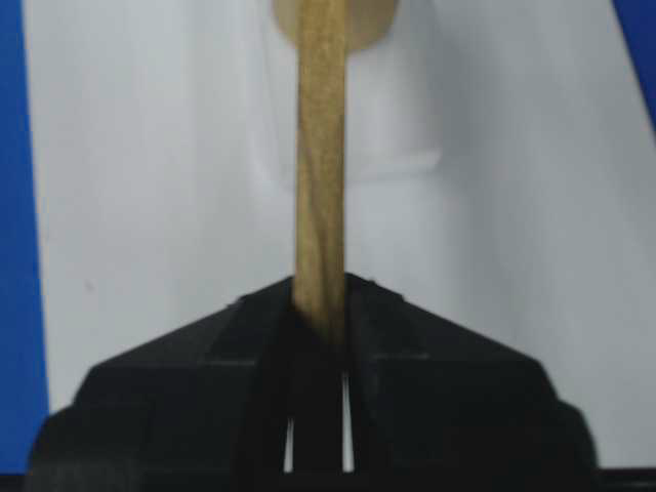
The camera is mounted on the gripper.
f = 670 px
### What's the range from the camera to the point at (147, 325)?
22.4cm.

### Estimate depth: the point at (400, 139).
23.5cm.

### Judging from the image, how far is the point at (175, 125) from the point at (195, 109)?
0.9cm.

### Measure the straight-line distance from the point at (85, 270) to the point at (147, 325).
2.9cm.

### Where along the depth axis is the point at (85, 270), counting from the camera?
22.8cm.

